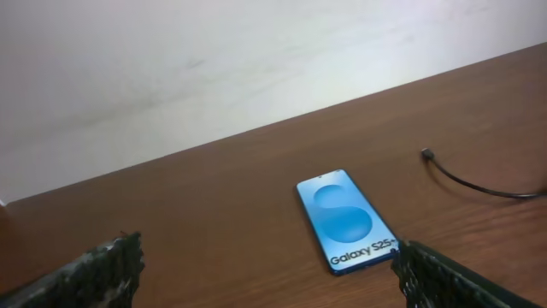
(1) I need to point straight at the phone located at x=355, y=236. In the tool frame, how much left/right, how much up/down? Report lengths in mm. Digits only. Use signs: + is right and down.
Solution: [89, 140]
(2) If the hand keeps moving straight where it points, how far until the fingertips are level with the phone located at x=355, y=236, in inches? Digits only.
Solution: 6.3
